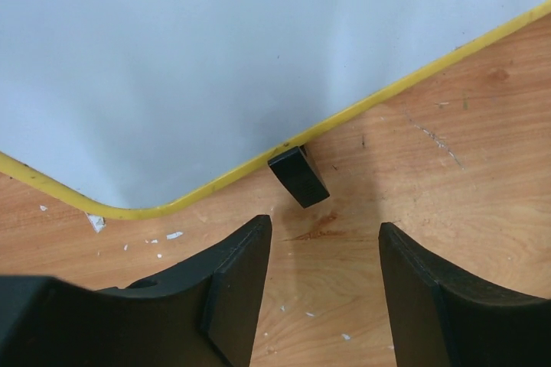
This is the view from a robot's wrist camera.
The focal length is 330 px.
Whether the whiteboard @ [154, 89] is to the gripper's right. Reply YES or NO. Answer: NO
